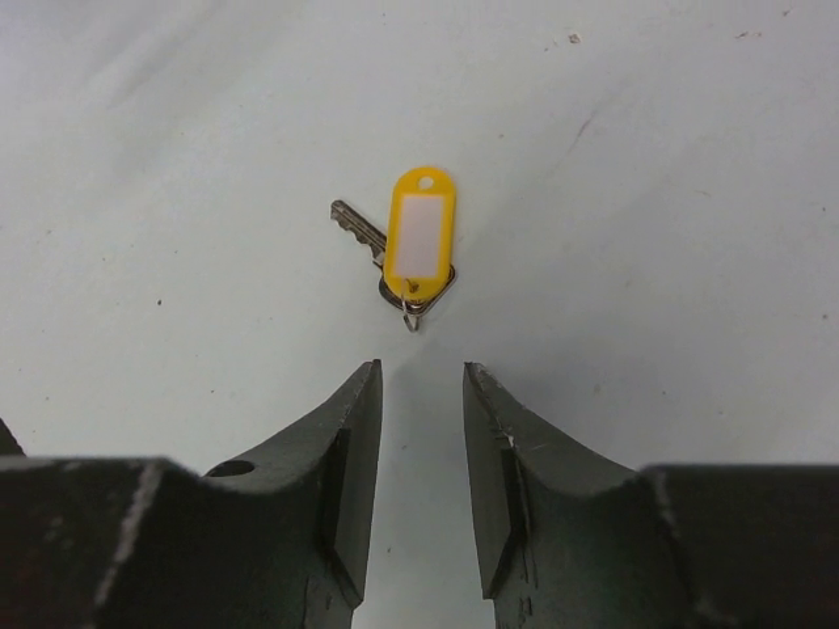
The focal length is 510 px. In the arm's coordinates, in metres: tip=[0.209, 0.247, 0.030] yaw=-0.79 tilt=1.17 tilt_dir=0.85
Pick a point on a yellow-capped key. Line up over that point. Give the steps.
Yellow-capped key: pixel (421, 228)
Where the gripper would land: (432, 385)
Error right in the picture ≈ -0.003 m
Error up in the picture ≈ 0.054 m
Picture right, in the arm's axes = (cos(yaw), sin(yaw)) = (cos(-0.79), sin(-0.79)) = (0.704, -0.710)
Picture up, in the arm's axes = (-sin(yaw), cos(yaw)) = (0.710, 0.704)
Move = error right × picture right + error up × picture up = -0.003 × (0.704, -0.710) + 0.054 × (0.710, 0.704) = (0.036, 0.040) m
Goal = tip + move = (0.209, 0.247) + (0.036, 0.040) = (0.245, 0.287) m
Length of the move = √(0.036² + 0.040²) = 0.054 m
Lined up already (within 0.02 m)? 0.054 ≥ 0.02, so no
